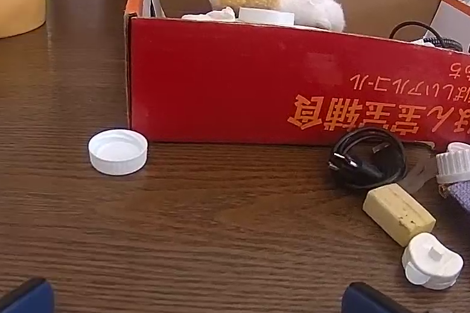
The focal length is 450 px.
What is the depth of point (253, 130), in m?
0.244
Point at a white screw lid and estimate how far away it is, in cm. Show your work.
Position in the image: (118, 150)
Opposite edges: (88, 152), (147, 152)
Apparent size = 147 - 88 = 59 px
Real size ≈ 3.0 cm
Depth = focal length * real size / apparent size = 450 * 3.0 / 59 = 22.9 cm
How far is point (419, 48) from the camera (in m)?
0.217
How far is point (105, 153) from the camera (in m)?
0.221
